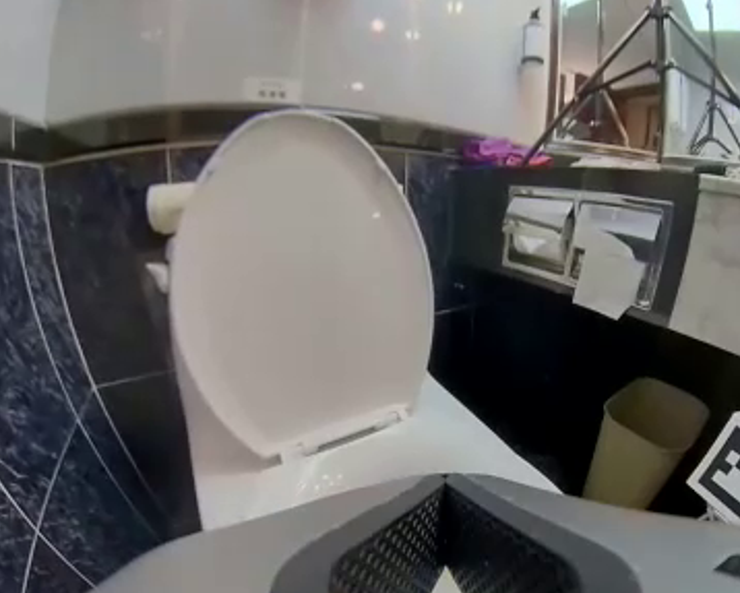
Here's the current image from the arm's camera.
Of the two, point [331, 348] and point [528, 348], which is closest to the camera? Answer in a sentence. Out of point [331, 348] and point [528, 348], closest to the camera is point [331, 348].
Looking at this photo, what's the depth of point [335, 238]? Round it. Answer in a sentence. The estimated depth of point [335, 238] from the camera is 43 cm.
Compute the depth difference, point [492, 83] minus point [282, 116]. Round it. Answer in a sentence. In this image, point [492, 83] is behind point [282, 116] by roughly 29 cm.
